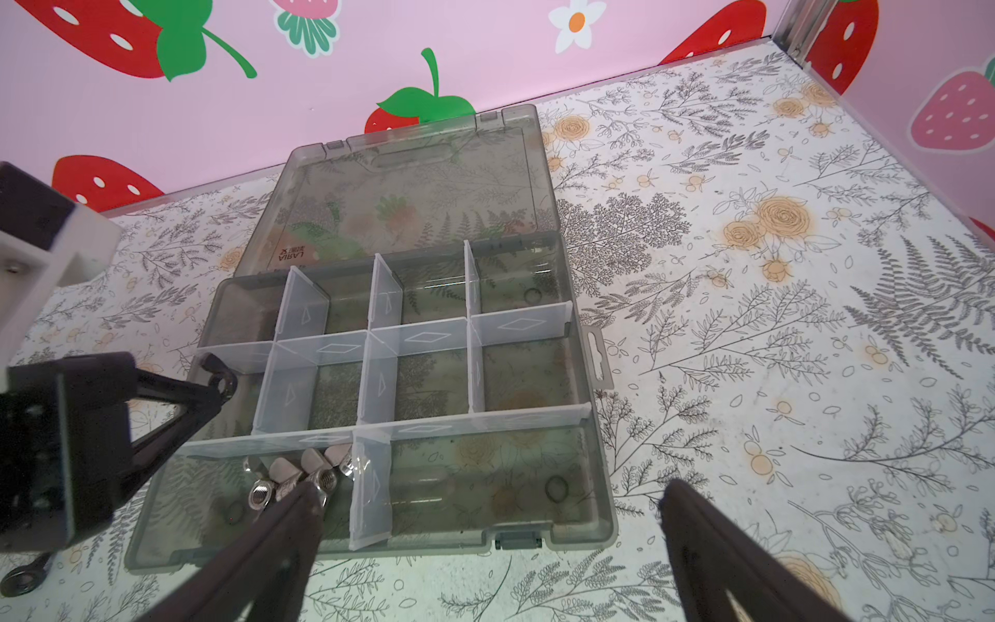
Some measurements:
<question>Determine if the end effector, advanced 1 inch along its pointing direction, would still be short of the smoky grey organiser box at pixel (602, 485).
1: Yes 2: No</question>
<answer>1</answer>
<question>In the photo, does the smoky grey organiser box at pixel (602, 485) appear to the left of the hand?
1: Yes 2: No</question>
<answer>2</answer>
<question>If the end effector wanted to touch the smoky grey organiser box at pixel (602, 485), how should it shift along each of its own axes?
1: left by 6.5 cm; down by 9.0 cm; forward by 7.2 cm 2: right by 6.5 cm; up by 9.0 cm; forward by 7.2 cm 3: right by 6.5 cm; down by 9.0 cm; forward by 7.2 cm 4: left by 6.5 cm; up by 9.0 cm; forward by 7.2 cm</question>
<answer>3</answer>
